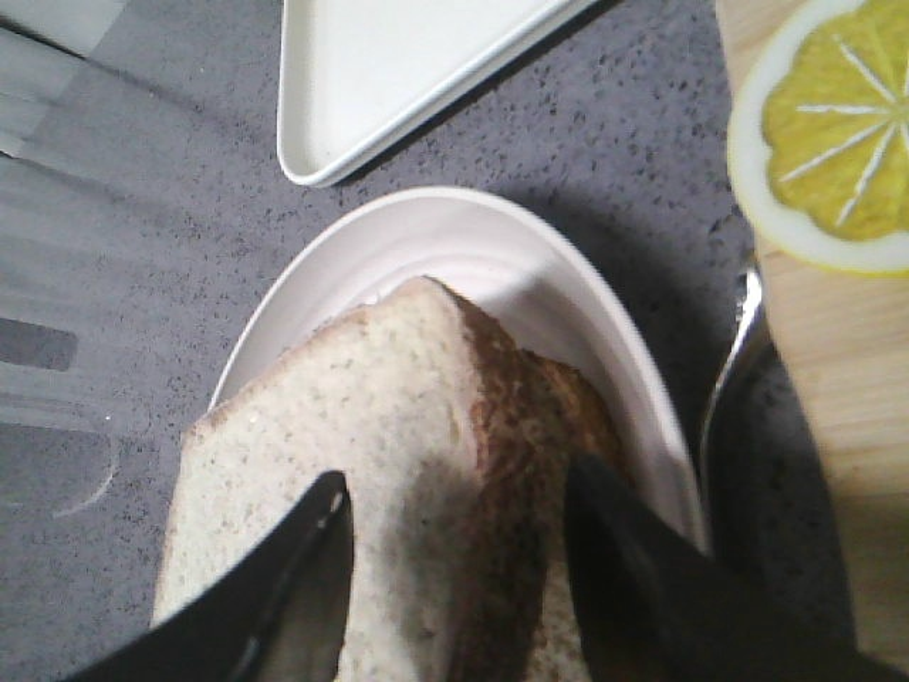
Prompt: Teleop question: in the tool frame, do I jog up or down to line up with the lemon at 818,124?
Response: You'd move up.

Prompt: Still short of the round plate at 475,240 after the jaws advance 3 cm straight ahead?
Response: yep

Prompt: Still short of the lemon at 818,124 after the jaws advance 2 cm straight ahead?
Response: yep

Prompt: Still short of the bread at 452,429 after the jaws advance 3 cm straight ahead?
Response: nope

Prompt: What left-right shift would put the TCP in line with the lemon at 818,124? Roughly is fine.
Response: Approximately 6 cm right.

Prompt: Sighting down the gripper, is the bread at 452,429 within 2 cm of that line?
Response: yep

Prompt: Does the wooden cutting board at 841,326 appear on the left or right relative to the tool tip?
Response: That's right.

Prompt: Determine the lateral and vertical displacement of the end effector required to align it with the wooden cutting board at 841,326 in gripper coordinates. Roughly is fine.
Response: Go 6 cm right and 3 cm up.

